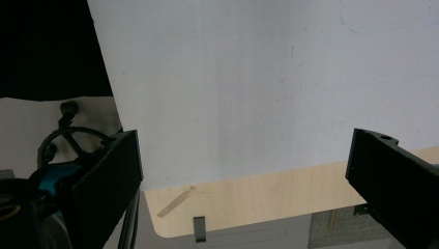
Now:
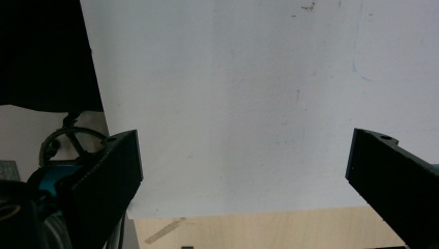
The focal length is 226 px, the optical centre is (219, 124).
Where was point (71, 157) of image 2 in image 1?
[70, 159]
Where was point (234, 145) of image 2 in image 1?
[236, 106]
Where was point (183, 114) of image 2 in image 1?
[186, 78]
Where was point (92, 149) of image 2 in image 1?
[91, 149]
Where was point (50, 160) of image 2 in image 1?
[48, 163]
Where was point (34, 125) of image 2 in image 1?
[29, 130]
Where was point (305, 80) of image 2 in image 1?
[298, 36]
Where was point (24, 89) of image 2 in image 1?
[24, 75]
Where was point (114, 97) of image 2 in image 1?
[118, 66]
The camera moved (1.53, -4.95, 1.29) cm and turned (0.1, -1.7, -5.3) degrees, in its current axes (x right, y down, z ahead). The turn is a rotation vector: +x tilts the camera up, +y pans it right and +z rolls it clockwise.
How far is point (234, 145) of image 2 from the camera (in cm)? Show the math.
Same point in image 1: (236, 106)
Lens distortion: small
Without the rotation = (236, 106) rotated by (-0.1, 1.7, 5.3) degrees = (244, 108)
Shift in y = 108 - 145 = -37 px
Pixels from centre = 108 - 124 = -16 px
Depth = (focal length · move down - pixels from centre · move ahead) / shift = (226 · (-4.95) - (-16) · 1.29) / (-37) = (-1118.7 - (-20.64)) / (-37) = -1098.06 / (-37) = 29.7 cm
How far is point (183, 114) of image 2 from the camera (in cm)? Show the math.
Same point in image 1: (186, 78)
Lens distortion: small
Without the rotation = (186, 78) rotated by (-0.1, 1.7, 5.3) degrees = (197, 76)
Shift in y = 76 - 114 = -38 px
Pixels from centre = 76 - 124 = -48 px
Depth = (focal length · move down - pixels from centre · move ahead) / shift = (226 · (-4.95) - (-48) · 1.29) / (-38) = (-1118.7 - (-61.92)) / (-38) = -1056.78 / (-38) = 27.8 cm
